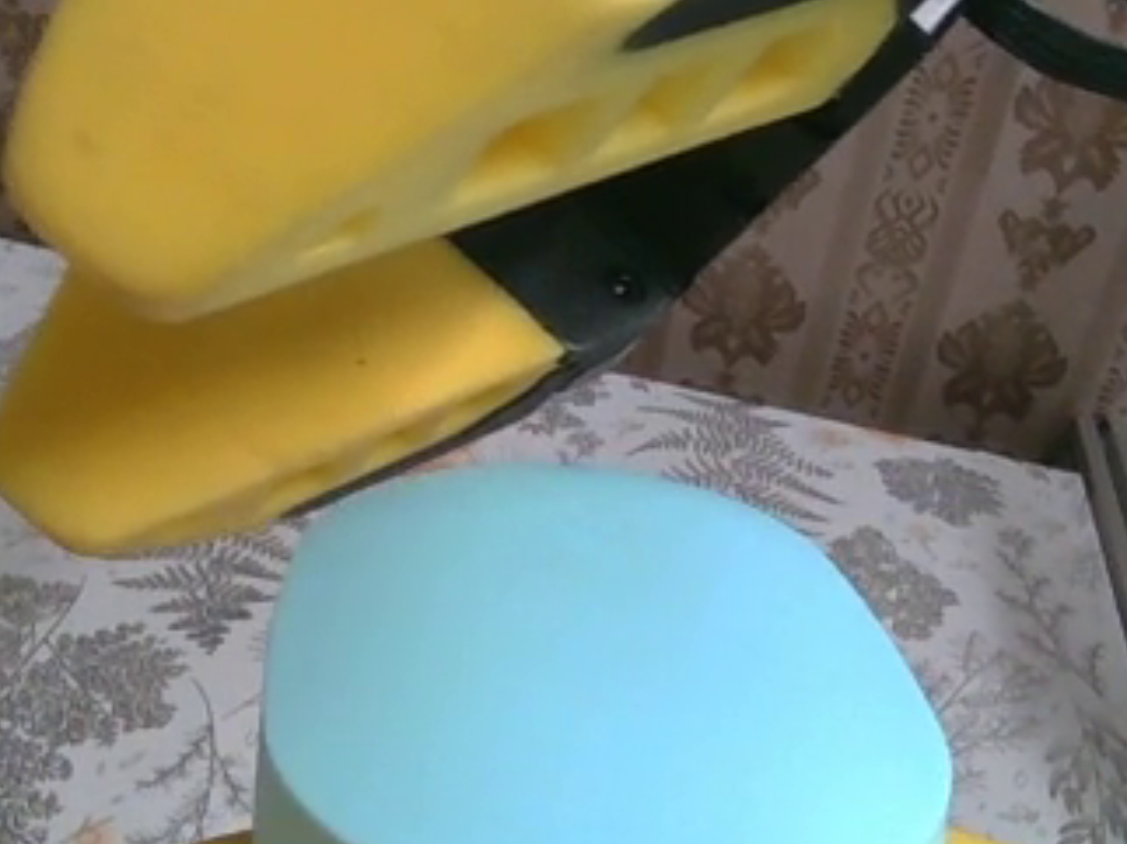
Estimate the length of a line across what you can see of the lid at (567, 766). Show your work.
Physical span ≈ 3.6 cm
Endpoints: (264, 743), (945, 796)
Span in pixels = √((945 − 264)² + (796 − 743)²) = 683 px
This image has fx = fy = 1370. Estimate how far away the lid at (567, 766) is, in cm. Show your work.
Distance from the camera = focal length × physical span / span in pixels = 1370 × 3.6 / 683 = 7.2 cm
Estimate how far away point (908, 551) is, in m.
0.600
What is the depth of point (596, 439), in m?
0.644
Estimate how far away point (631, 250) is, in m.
0.168
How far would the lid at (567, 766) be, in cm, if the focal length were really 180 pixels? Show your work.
Distance from the camera = focal length × physical span / span in pixels = 180 × 3.6 / 683 = 0.9 cm
